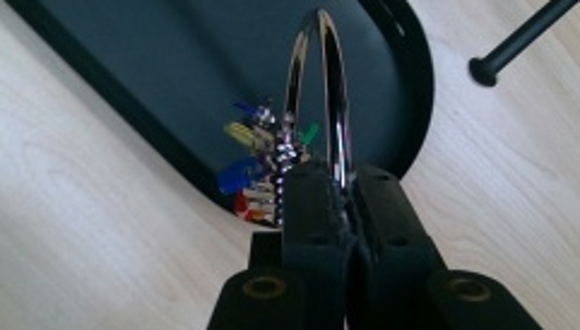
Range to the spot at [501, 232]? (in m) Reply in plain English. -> The distance from the camera to the spot at [501, 232] is 0.338 meters.
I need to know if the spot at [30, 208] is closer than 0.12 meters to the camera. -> Nope
